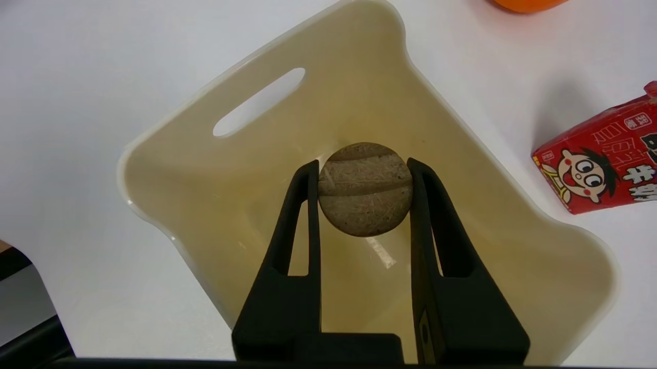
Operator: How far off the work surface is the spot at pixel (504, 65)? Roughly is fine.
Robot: It's 0 centimeters up.
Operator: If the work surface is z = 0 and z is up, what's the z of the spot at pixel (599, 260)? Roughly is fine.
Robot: Its height is 12 centimeters.
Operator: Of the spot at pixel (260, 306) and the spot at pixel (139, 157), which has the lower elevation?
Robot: It's the spot at pixel (139, 157).
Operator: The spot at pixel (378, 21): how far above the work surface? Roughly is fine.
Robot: Its height is 12 centimeters.
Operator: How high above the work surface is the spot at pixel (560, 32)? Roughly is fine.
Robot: It's 0 centimeters up.
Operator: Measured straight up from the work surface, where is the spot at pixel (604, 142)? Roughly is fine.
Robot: It's 6 centimeters up.
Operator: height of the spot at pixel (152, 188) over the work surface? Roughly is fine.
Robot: It's 11 centimeters up.
